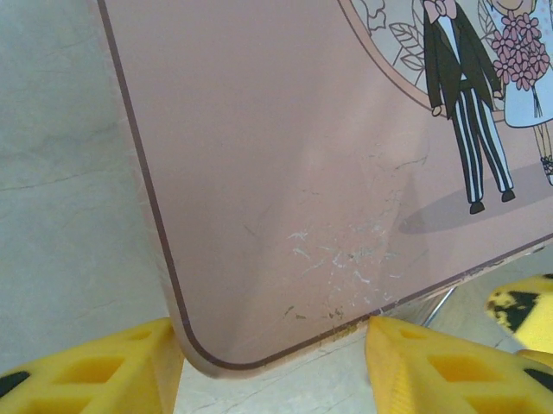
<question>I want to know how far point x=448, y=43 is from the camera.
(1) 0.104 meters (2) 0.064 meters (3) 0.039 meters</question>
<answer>1</answer>
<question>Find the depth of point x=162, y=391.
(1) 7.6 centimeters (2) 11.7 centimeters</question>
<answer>1</answer>
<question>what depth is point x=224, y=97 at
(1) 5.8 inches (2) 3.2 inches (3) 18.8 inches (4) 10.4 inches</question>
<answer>2</answer>
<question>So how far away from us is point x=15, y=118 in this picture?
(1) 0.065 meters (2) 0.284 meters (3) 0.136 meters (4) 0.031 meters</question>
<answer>3</answer>
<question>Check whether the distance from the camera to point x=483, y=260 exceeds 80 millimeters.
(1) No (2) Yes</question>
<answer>2</answer>
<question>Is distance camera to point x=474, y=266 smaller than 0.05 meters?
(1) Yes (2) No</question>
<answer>2</answer>
